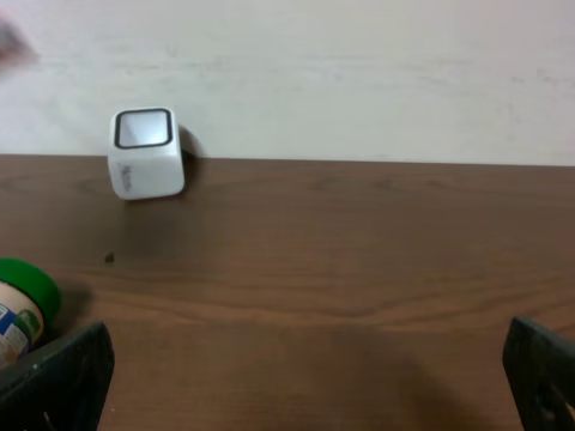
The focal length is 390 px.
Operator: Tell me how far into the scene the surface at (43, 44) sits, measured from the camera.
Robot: 55.7 cm
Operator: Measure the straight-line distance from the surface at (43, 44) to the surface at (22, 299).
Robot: 44.2 cm
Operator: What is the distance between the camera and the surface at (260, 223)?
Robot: 45.3 cm
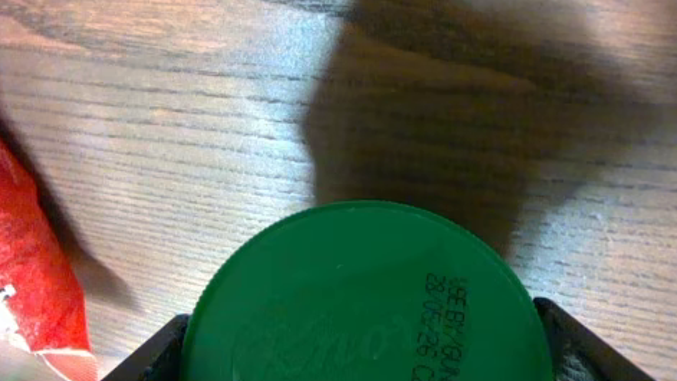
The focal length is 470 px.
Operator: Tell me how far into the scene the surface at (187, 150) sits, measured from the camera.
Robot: 12.6 cm
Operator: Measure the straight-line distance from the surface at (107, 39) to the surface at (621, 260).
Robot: 12.9 cm
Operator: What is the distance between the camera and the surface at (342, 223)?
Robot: 8.2 cm
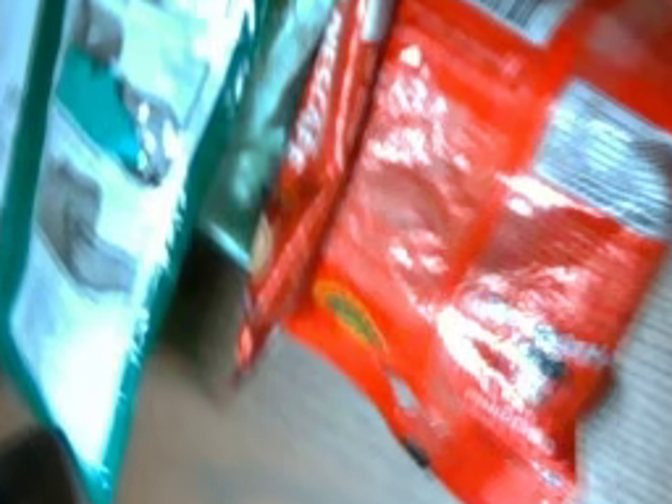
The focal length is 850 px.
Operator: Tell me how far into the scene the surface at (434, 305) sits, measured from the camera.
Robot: 22.8 cm
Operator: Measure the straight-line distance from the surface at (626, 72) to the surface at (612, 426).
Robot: 11.9 cm
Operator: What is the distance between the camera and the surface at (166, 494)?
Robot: 36.1 cm
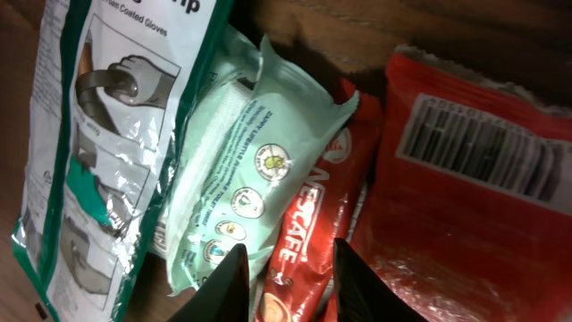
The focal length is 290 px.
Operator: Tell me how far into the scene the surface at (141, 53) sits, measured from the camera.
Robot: 11.2 cm
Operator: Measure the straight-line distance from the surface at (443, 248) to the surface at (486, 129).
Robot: 3.7 cm
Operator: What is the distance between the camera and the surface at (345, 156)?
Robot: 10.1 cm
